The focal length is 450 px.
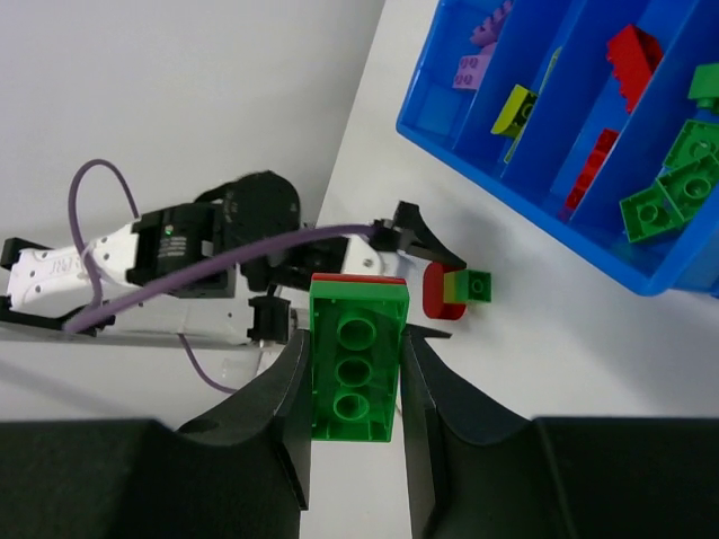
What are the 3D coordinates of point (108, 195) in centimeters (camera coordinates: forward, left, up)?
(87.2, 49.1, 14.5)

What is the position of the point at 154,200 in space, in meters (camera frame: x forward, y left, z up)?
(0.904, 0.415, 0.141)

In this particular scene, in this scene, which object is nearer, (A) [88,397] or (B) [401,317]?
(B) [401,317]

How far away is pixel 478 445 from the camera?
0.044m

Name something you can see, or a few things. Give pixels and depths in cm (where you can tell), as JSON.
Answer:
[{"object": "green brick", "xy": [354, 382], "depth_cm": 15.1}, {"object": "tray", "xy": [496, 168]}]

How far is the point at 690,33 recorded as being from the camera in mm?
251

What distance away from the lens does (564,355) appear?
1.181ft

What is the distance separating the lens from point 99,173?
845 mm

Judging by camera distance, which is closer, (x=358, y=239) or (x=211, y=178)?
(x=358, y=239)

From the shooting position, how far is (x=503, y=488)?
0.149ft

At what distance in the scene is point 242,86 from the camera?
837 mm

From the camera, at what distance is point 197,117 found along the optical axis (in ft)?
2.768

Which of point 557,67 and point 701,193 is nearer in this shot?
point 701,193

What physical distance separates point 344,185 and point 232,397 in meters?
0.751

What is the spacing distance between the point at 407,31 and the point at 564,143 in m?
0.403

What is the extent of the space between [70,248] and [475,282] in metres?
0.399

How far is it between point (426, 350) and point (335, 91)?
2.824 feet

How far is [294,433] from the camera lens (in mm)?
78
